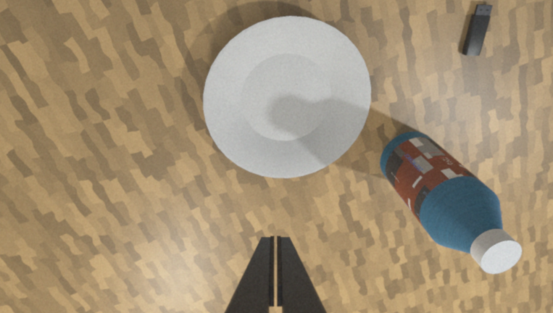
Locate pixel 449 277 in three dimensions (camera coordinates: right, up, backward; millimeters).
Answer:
(223, -156, -497)

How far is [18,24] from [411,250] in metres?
0.455

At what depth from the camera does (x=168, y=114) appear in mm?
349

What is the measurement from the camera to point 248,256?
0.437m

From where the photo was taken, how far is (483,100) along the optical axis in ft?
1.262

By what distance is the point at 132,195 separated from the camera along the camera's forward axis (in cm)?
38.2

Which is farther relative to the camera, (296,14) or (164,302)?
(164,302)

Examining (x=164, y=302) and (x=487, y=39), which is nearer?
(x=487, y=39)

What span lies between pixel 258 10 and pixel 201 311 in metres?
0.350

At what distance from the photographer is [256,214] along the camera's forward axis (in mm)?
413

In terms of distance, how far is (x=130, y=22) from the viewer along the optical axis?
1.017ft

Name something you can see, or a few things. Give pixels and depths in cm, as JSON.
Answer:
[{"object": "plug", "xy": [477, 30], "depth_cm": 34.3}, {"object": "plate", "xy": [287, 97], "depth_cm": 35.2}, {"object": "bottle", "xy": [448, 201], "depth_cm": 29.7}]

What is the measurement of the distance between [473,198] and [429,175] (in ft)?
0.138

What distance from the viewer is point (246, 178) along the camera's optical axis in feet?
1.281

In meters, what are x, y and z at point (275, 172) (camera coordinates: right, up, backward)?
(-0.001, -0.015, -0.371)

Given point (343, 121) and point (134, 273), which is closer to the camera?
point (343, 121)

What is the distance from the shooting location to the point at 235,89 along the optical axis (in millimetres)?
339

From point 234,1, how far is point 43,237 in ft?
0.983
